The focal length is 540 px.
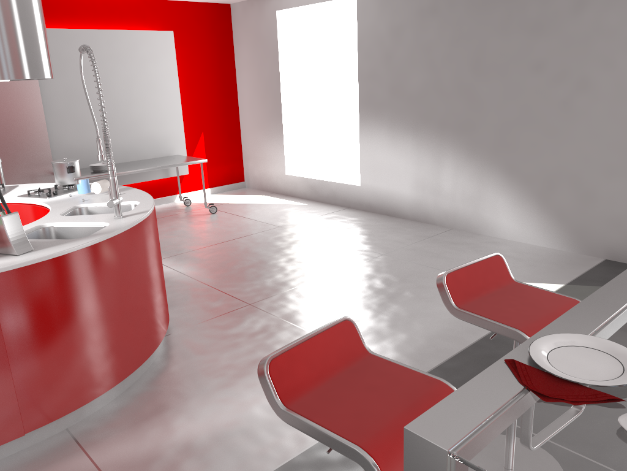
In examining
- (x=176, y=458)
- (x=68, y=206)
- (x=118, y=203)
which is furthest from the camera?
(x=68, y=206)

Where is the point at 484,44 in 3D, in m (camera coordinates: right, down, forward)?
(1.56, -1.74, 4.95)

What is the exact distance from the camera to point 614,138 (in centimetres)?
432

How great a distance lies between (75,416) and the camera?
2.67 m

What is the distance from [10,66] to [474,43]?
12.6 feet

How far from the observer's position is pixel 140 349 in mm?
3000

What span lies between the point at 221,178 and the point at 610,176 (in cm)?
521

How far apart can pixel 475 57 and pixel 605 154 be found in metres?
1.47

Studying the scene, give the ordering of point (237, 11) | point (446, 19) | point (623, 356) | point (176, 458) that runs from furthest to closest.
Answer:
point (237, 11), point (446, 19), point (176, 458), point (623, 356)

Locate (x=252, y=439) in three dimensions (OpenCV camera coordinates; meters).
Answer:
(-0.28, 0.94, 2.50)

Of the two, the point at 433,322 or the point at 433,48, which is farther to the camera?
the point at 433,48

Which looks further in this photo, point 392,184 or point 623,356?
point 392,184

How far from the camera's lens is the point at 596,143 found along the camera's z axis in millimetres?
4435

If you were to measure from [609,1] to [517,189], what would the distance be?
1.66 metres

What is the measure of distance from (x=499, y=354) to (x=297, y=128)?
16.6ft

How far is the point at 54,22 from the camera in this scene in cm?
612

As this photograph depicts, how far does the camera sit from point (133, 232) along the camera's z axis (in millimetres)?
2905

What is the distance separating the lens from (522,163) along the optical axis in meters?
4.93

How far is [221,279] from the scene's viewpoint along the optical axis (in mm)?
4523

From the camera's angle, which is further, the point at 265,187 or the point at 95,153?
the point at 265,187

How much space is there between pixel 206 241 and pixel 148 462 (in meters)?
3.39

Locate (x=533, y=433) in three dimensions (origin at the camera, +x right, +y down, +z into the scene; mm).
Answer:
(368, 332, 910)

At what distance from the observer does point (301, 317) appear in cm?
374
